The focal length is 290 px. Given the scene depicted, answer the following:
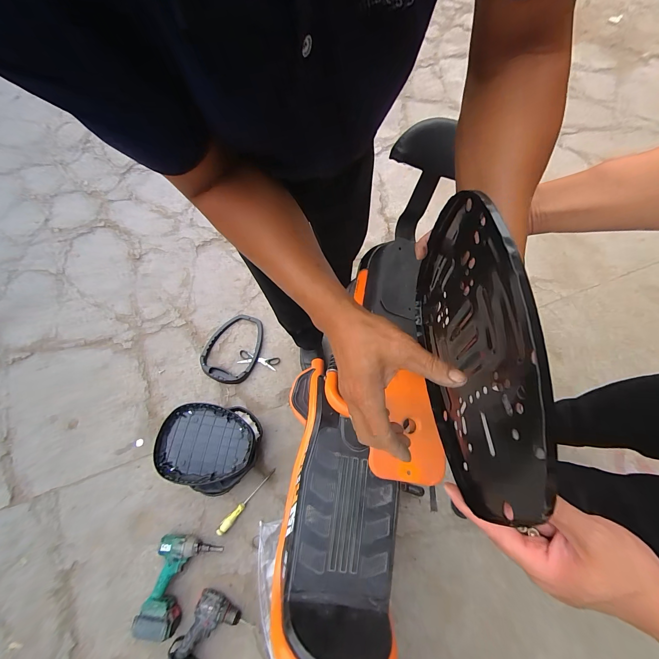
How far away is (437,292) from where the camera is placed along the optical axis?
1.231 ft

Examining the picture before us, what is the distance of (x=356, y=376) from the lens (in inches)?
10.98

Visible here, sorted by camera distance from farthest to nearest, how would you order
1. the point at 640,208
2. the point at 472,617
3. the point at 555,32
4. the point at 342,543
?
the point at 472,617 → the point at 342,543 → the point at 640,208 → the point at 555,32

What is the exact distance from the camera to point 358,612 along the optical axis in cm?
65.2

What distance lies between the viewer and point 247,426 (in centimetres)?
97.6

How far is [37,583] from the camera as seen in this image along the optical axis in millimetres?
904

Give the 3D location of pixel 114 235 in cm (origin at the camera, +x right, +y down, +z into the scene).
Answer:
(-104.6, -45.8, 141.6)

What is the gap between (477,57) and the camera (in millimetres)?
293

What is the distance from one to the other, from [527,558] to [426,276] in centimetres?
31.2

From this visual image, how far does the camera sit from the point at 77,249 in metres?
1.33

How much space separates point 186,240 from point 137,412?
31.66 inches

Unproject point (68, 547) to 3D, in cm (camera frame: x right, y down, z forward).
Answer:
(-83.7, 69.9, 93.3)

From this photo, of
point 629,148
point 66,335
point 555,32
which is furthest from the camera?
point 629,148

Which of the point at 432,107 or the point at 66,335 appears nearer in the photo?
the point at 66,335

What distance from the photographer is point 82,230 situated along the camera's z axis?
4.535 ft

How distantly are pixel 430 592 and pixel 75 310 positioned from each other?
1692 mm

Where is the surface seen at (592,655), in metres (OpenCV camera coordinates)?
(0.751, 0.930, 0.831)

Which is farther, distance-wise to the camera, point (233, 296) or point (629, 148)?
point (629, 148)

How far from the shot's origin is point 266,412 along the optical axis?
1.11 metres

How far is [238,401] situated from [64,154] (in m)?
1.66

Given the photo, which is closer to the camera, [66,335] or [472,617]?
[472,617]

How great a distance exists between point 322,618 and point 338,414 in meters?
0.43

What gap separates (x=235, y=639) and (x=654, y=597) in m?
1.05
